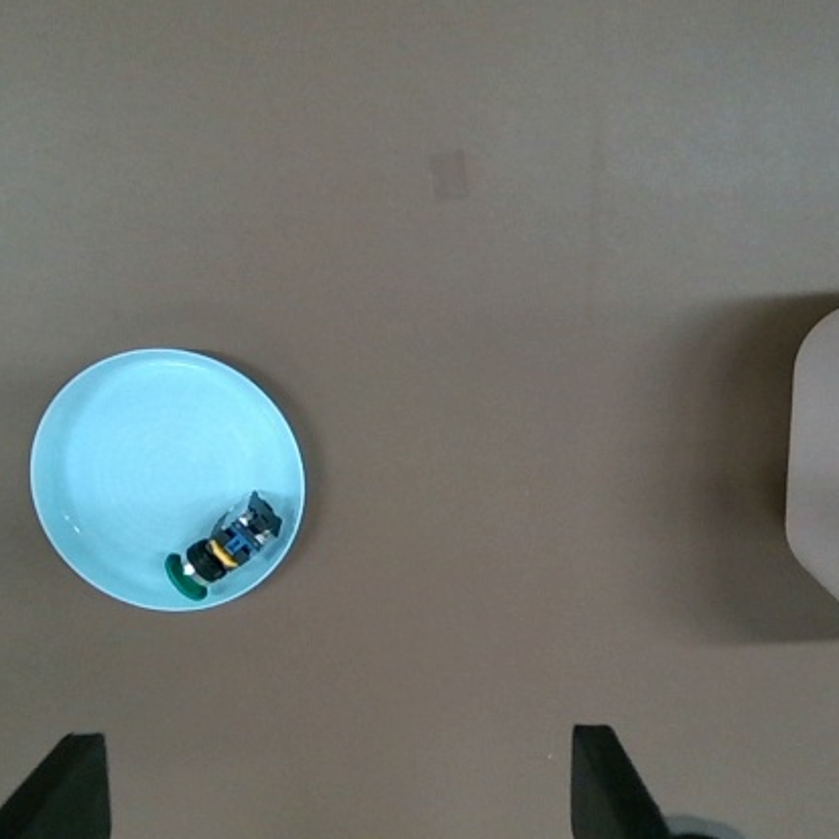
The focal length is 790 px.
Input: Which way, up or down in its own camera frame, should the end effector shift to point directly at the blue plate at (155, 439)?
Output: up
Input: Say whether the arm needs to shift left or right to align with the blue plate.
Output: left
Input: remaining gripper advance to the blue plate? Report lengths in meters.
Output: 0.380 meters
